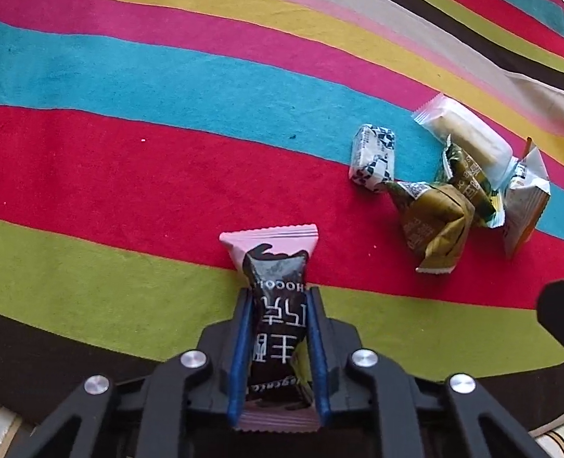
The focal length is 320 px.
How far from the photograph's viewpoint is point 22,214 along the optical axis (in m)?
0.117

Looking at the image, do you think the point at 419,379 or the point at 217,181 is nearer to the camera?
the point at 419,379

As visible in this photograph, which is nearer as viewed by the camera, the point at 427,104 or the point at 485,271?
the point at 485,271

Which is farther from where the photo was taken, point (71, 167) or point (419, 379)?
point (71, 167)

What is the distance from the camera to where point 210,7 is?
0.192 metres

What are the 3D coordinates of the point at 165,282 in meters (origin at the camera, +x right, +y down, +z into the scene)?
(-0.049, 0.022, 0.127)

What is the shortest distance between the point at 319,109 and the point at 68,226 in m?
0.152

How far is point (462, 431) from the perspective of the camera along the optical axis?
0.051 metres

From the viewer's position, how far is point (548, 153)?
0.883 ft

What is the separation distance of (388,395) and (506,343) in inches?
6.09

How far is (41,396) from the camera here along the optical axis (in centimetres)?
9.3

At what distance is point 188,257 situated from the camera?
13.3 centimetres

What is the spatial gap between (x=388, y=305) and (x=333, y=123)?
10.8 centimetres

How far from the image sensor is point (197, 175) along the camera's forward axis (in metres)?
0.148

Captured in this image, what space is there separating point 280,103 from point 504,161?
167 mm

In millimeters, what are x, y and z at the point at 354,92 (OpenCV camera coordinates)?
(49, -92, 199)

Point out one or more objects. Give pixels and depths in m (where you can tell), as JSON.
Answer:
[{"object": "clear-wrapped pale cake", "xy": [470, 133]}, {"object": "striped tablecloth", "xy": [74, 137], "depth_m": 0.137}, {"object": "olive pack", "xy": [435, 221], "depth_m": 0.138}, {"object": "dark green pack", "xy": [470, 180], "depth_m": 0.162}, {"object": "small white patterned packet", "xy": [373, 158], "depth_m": 0.160}]

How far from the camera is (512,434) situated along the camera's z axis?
0.153 ft
